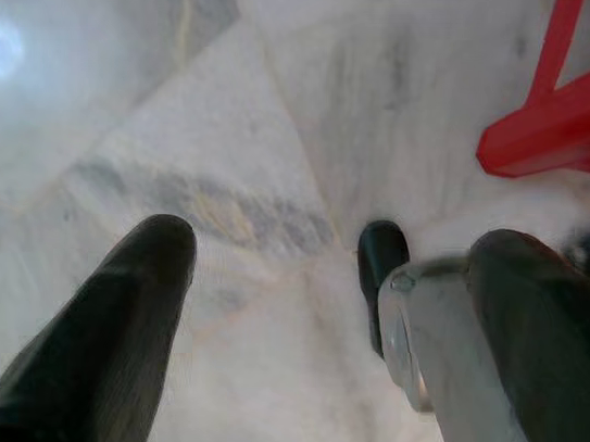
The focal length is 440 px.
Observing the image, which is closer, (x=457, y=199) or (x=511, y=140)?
(x=511, y=140)

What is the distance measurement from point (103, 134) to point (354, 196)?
0.368 metres

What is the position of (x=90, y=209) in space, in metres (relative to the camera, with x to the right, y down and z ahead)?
(-0.296, -0.017, 0.637)

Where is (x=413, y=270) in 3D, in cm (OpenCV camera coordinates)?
(7.7, 3.3, 28.3)

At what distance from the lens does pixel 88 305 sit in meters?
0.065

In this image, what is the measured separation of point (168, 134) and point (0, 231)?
29.2cm

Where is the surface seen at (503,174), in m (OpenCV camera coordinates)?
(0.281, -0.063, 0.587)

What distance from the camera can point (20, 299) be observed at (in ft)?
2.134

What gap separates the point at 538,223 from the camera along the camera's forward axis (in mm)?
606

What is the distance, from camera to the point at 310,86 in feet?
2.011

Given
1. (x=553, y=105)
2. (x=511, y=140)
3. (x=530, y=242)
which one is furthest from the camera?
(x=511, y=140)

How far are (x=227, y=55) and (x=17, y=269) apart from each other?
439mm

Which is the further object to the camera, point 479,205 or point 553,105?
point 479,205

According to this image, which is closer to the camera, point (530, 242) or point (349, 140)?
point (530, 242)

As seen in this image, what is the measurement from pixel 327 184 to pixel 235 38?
9.43 inches

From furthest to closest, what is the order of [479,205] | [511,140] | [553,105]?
[479,205] > [511,140] > [553,105]

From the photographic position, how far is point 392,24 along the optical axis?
60.4cm

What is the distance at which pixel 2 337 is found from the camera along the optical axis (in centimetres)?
65.5

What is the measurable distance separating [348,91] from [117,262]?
1.886 ft

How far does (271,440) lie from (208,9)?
625mm

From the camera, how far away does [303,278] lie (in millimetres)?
626

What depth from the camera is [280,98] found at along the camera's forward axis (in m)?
0.615

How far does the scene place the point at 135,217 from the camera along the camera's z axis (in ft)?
2.083
